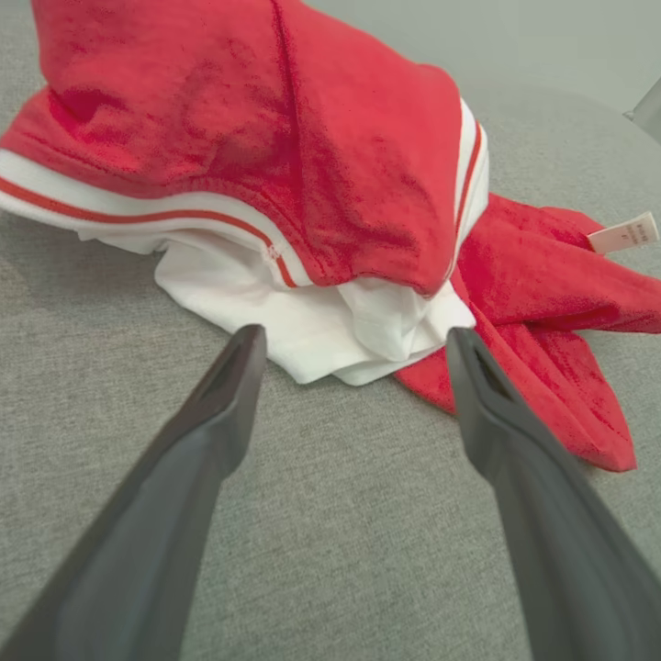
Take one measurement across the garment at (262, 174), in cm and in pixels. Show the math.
True span ≈ 23.2 cm
Endpoints: (42, 68), (582, 328)
Apparent span = √((582 - 42)² + (328 - 68)²) = 599 px
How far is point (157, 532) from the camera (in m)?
0.061
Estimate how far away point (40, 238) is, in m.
0.176
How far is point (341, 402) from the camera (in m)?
0.179
